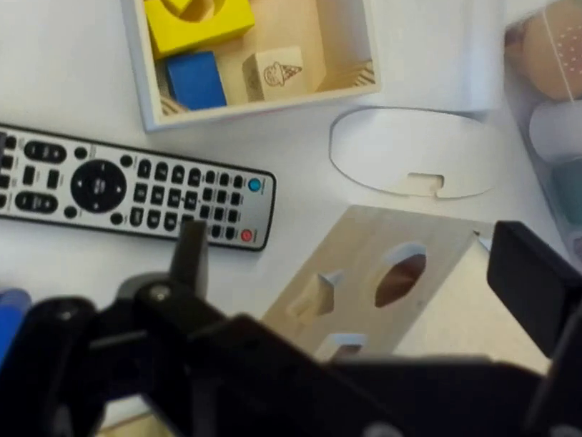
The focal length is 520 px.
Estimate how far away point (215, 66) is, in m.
0.317
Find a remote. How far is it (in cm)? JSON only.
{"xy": [86, 173], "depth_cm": 29.3}
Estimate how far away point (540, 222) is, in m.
0.411
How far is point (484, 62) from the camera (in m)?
0.370
